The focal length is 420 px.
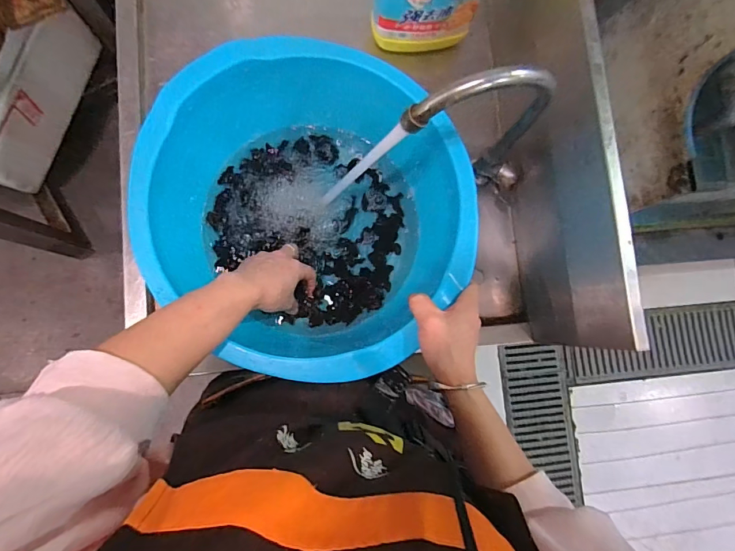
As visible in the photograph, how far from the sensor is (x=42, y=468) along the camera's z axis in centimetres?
25.0

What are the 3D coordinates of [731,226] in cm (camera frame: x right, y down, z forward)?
(98.7, -13.4, 113.6)

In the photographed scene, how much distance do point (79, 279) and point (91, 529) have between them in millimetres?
1370

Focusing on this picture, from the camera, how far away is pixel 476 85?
377mm

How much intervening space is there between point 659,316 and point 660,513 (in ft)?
1.911

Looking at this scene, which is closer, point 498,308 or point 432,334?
point 432,334

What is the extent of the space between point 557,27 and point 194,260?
21.07 inches

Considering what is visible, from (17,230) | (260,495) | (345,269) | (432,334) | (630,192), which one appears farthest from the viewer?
(17,230)

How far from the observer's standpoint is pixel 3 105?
1089 mm

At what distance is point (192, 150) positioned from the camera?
51.2 cm

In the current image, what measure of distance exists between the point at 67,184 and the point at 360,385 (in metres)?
1.328

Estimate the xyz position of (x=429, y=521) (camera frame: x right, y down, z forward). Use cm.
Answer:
(3.4, 13.5, 22.9)

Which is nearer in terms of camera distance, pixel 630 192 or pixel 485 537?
pixel 485 537

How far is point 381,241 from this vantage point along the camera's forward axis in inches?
23.93

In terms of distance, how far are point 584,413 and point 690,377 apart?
1.215 feet

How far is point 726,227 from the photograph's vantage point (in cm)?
114.4

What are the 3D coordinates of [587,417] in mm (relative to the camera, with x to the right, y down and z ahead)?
(646, 418, 1232)

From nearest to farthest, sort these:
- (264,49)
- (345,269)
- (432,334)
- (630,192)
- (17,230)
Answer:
(432,334)
(264,49)
(345,269)
(630,192)
(17,230)

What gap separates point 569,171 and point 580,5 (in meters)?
0.176

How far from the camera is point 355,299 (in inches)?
23.28

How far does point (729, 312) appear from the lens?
1.319 metres

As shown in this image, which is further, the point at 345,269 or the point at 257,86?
the point at 345,269

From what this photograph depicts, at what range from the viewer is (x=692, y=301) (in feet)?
4.511
